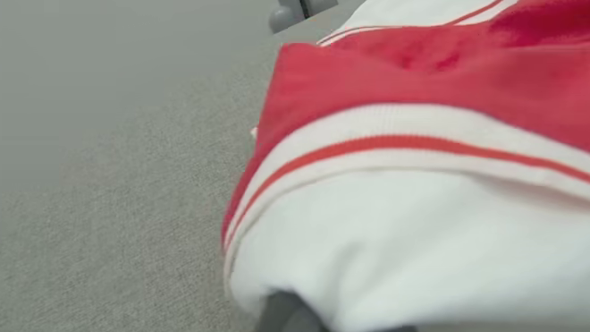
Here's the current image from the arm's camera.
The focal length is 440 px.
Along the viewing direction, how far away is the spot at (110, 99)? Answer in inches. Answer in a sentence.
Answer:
From the viewpoint of this photo, the spot at (110, 99) is 25.7 in away.
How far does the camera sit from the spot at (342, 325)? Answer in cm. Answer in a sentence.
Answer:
The spot at (342, 325) appears at a camera distance of 7.2 cm.
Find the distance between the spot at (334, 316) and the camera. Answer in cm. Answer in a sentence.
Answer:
The distance from the camera to the spot at (334, 316) is 7.3 cm.
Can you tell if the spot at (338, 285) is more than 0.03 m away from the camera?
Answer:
Yes.
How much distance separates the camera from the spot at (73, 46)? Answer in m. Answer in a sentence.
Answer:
From the lens, the spot at (73, 46) is about 0.599 m away.
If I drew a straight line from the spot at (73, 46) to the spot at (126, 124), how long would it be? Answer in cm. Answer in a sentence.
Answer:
The vector from the spot at (73, 46) to the spot at (126, 124) has a length of 34.2 cm.
